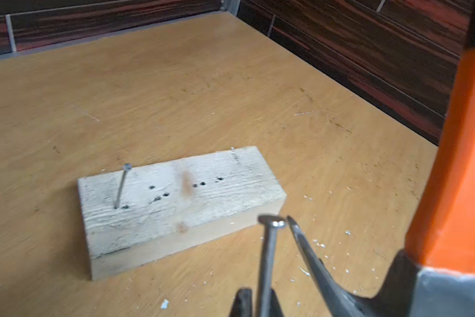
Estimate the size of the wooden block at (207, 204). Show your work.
Real size ≈ 19.7 cm
Edges: (85, 229), (283, 190)
Apparent size = √((283 − 85)² + (229 − 190)²) = 202 px
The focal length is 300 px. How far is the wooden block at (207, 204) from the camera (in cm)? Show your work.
Distance from the camera = focal length × real size / apparent size = 300 × 19.7 / 202 = 29.3 cm
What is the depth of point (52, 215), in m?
0.28
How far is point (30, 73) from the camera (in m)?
0.40
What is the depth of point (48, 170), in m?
0.32
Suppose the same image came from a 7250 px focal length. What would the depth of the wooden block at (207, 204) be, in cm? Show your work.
Distance from the camera = focal length × real size / apparent size = 7250 × 19.7 / 202 = 707.1 cm
